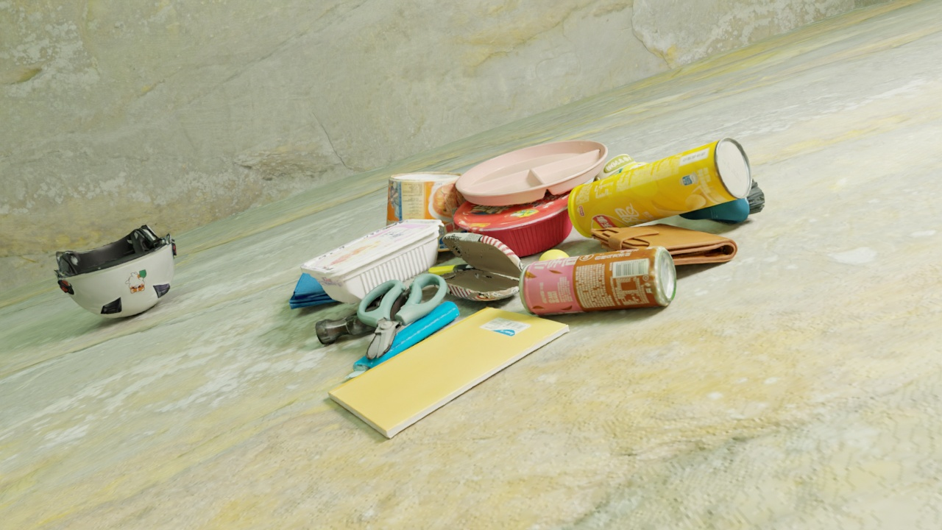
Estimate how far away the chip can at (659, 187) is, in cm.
80.2
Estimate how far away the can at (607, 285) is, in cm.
67.1
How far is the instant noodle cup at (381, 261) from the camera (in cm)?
90.2
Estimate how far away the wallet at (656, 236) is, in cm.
73.9
